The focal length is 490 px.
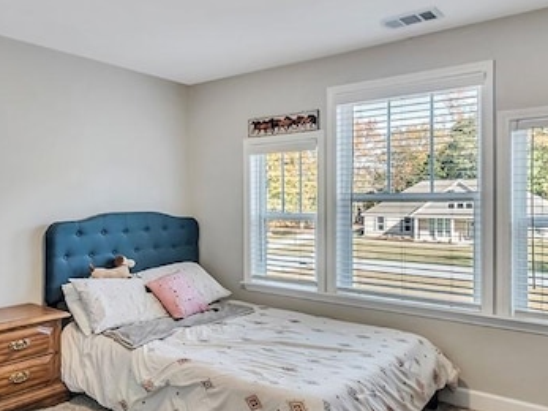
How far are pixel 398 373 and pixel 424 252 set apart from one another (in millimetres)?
985

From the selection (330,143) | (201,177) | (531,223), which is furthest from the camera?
(201,177)

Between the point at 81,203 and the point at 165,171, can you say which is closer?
the point at 81,203

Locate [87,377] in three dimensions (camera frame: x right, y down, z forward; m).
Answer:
(-1.16, 1.07, 2.88)

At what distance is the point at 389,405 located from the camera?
2.54m

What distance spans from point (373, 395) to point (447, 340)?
3.54 ft

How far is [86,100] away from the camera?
3.50 meters

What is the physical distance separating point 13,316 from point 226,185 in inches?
82.4

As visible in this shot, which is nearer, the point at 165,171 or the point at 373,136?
the point at 373,136

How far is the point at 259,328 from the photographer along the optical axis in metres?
3.23

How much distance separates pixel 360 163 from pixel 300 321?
3.91 ft

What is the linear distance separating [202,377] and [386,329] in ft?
4.52

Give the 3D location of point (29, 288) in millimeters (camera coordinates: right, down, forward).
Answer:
(-1689, 576, 3129)

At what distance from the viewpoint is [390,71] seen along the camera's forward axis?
348 cm

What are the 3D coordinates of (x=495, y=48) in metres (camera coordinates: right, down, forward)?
(1.27, -0.93, 3.17)

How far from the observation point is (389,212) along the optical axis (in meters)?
3.54

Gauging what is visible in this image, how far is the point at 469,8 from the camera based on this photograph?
117 inches

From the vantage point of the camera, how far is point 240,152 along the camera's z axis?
4191mm

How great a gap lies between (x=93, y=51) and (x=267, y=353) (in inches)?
93.2

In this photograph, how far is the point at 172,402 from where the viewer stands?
2495 millimetres

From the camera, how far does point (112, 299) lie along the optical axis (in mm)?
3113

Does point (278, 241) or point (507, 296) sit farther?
point (278, 241)

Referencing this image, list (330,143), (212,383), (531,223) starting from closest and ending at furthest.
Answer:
(212,383) → (531,223) → (330,143)
